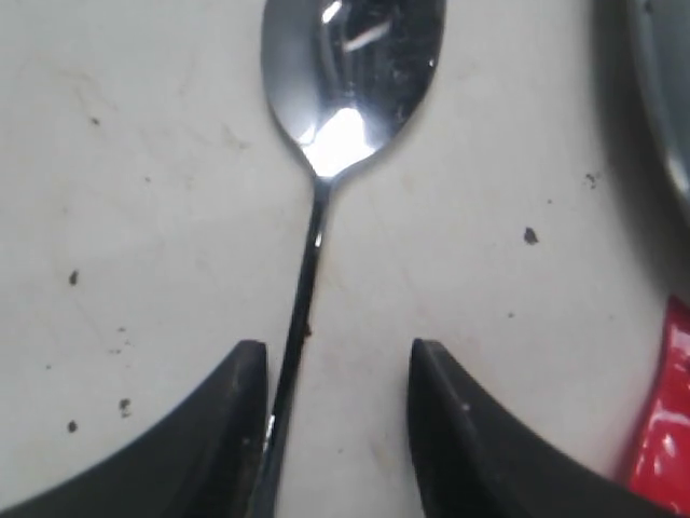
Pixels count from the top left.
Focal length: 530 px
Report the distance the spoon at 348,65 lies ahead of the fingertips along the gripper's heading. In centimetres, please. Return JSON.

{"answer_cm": 2.0}

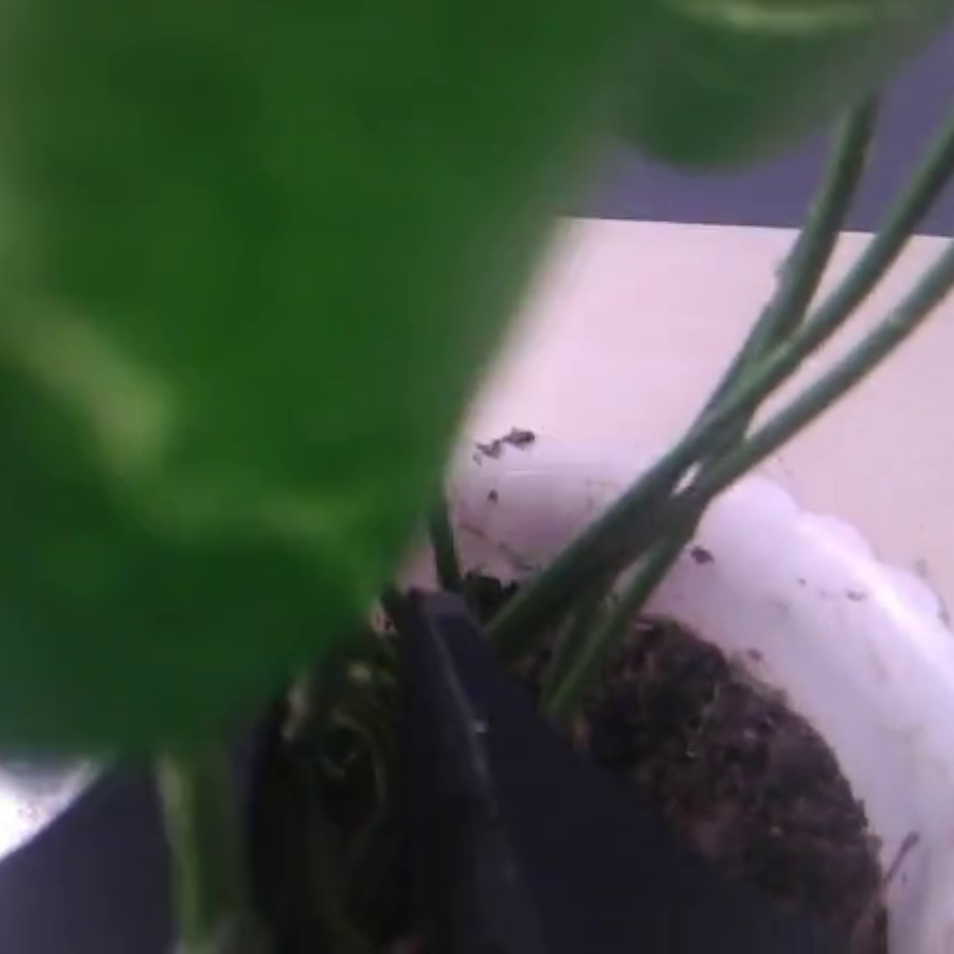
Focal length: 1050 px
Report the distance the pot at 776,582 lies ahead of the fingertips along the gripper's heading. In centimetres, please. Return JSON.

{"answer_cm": 4.5}

